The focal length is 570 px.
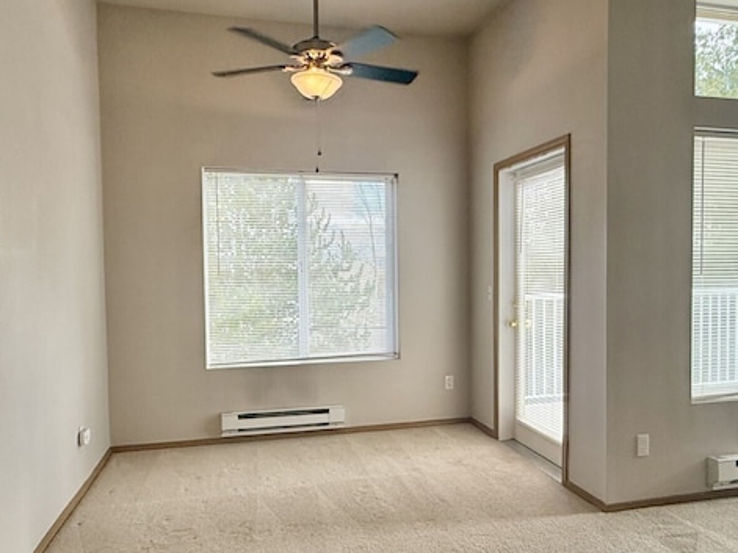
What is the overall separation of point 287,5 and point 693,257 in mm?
3295

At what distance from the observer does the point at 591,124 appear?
3.24 m

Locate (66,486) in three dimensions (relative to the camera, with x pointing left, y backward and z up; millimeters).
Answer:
(1683, -3205, -1173)

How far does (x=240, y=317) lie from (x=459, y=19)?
2946 millimetres

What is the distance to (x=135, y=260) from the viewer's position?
439 centimetres

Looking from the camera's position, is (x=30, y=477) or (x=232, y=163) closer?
(x=30, y=477)

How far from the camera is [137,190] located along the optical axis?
4388 millimetres

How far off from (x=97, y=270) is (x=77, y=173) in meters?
0.78

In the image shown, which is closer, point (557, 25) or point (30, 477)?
point (30, 477)

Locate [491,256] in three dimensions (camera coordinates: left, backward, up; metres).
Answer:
(-0.99, -4.57, 0.16)

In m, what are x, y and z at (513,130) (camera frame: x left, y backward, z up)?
(-1.06, -4.19, 1.07)

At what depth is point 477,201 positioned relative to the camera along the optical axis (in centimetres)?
481

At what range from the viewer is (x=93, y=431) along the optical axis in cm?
384

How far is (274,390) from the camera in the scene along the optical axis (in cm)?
460

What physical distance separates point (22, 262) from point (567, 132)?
3037 millimetres

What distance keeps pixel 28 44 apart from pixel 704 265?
382 cm

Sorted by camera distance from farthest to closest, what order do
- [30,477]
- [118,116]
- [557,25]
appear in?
1. [118,116]
2. [557,25]
3. [30,477]

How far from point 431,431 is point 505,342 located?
999 mm

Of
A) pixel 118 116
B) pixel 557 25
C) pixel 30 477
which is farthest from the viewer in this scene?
pixel 118 116

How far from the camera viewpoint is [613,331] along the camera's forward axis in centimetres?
311

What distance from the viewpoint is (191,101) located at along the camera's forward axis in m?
4.47

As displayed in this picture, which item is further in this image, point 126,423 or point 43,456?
point 126,423

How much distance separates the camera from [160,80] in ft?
14.5
